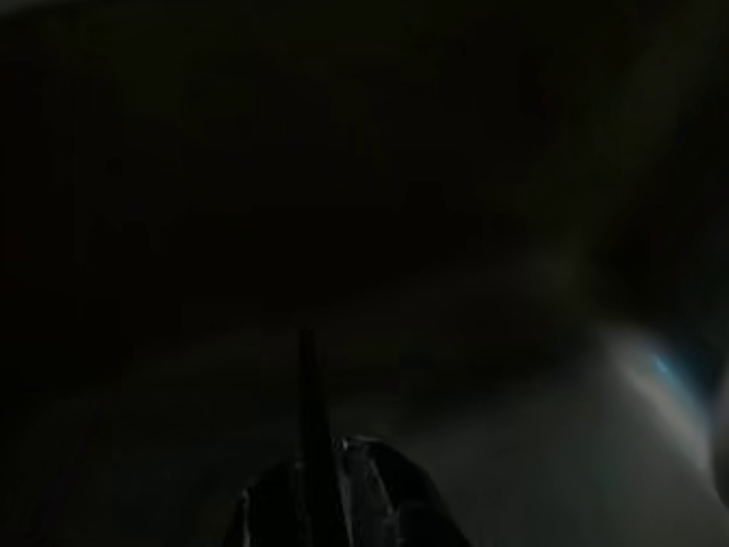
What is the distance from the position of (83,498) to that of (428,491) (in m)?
0.287

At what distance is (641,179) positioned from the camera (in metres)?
0.398

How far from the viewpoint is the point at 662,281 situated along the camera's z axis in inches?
16.67

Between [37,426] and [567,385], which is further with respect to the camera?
[567,385]

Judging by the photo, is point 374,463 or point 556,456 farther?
point 556,456

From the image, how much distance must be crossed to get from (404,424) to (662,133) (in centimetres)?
16.0

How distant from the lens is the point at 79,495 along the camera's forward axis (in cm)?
33.9

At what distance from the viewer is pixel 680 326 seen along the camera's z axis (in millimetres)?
427

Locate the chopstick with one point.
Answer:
(311, 415)

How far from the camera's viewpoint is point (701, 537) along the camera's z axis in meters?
0.391

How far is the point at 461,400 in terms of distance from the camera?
401 millimetres

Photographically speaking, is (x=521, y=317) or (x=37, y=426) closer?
(x=37, y=426)

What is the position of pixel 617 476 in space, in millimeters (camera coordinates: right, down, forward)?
(112, 91, 401)

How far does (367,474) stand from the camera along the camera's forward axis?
0.089m

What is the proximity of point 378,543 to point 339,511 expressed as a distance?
1.5 centimetres

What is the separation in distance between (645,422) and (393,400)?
119 mm

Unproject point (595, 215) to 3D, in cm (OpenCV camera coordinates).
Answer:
(10.3, -2.5, 41.6)

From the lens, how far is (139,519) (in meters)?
0.341
